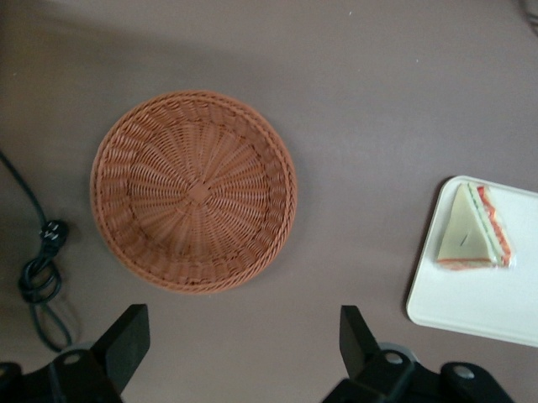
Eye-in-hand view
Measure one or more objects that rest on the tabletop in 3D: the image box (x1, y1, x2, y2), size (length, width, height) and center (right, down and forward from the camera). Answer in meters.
- brown wicker basket: [91, 92, 297, 293], [0.282, 0.282, 0.057], [-0.108, -0.010, 0.490] m

